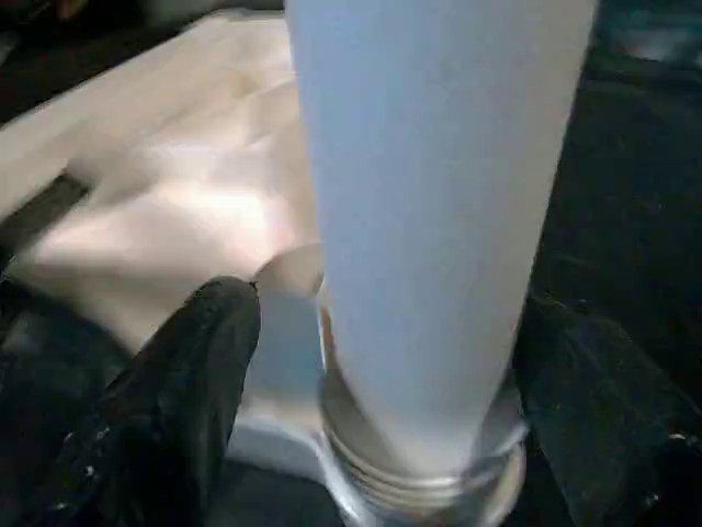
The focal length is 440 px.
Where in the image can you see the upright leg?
(439, 220)

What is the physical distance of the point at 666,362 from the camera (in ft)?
0.617

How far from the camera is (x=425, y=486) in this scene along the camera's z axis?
87 millimetres
